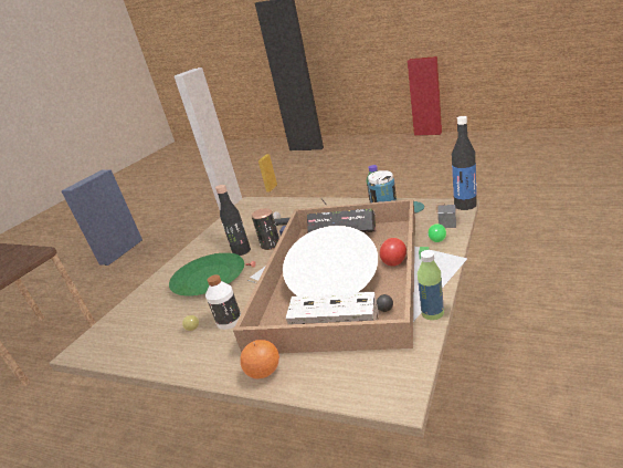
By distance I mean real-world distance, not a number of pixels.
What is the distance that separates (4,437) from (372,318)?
171.5 cm

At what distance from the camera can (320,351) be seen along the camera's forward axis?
105.4 cm

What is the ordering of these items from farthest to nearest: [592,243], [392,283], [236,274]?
[592,243] > [236,274] > [392,283]

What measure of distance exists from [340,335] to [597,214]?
2109 millimetres

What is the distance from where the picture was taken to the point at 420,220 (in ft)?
4.885

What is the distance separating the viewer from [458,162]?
1.416 m

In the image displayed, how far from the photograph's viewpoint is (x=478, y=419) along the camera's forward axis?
58.84 inches

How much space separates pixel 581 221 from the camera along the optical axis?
2.388 meters

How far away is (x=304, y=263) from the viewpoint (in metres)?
1.265

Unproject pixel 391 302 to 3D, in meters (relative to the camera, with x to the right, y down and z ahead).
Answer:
(0.194, 0.166, 1.102)

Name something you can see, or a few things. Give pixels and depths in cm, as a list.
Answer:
- jar [381,186]: 148.7 cm
- bottle [222,303]: 116.9 cm

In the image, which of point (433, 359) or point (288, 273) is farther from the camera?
point (288, 273)

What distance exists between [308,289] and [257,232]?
37.1 centimetres

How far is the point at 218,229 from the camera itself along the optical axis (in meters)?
1.735

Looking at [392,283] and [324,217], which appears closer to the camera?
[392,283]

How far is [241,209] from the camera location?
1853 mm

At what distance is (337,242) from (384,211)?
28.7 centimetres

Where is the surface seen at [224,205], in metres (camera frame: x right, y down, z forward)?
(-0.261, -0.087, 1.458)
